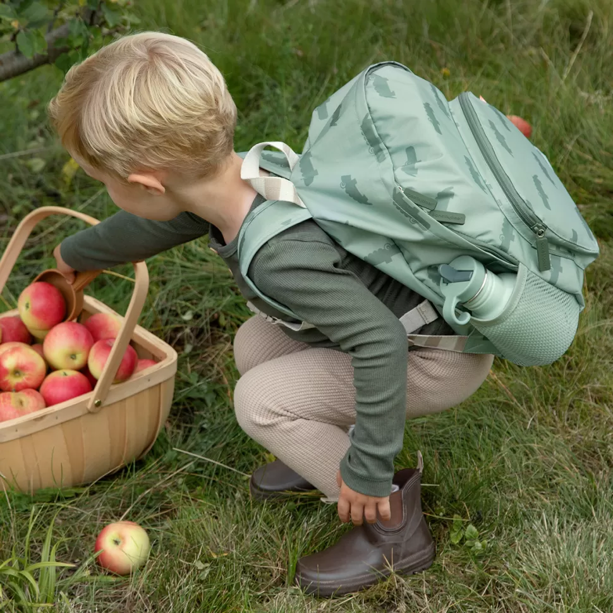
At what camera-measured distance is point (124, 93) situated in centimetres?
153

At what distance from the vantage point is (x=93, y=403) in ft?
6.81

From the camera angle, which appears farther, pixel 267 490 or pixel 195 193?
pixel 267 490

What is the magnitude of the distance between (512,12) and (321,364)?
2.51 m

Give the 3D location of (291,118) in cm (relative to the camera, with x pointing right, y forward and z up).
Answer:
(-6, 318, 76)

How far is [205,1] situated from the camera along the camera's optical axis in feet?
12.7

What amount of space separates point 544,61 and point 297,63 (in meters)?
1.06

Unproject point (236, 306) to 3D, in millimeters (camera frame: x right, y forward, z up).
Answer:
(-247, 2752, 1)

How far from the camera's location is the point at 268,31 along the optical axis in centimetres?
360

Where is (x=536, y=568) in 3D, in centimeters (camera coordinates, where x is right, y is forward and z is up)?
(52, 178, -59)

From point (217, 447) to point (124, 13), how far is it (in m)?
1.42

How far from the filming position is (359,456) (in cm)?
163

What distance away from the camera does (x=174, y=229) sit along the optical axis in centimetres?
196

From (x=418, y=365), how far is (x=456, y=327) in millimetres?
176

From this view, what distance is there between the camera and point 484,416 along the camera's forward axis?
2.22m

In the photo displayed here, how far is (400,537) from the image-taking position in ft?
6.16

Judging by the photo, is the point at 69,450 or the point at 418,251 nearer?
the point at 418,251

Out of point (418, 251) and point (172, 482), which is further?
point (172, 482)

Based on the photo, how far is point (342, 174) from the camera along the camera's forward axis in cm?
157

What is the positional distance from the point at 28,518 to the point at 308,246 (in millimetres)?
1138

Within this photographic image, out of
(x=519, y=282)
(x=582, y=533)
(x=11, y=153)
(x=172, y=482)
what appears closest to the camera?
(x=519, y=282)

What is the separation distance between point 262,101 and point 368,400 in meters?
2.06

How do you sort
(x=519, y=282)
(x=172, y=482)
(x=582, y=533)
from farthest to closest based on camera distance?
1. (x=172, y=482)
2. (x=582, y=533)
3. (x=519, y=282)
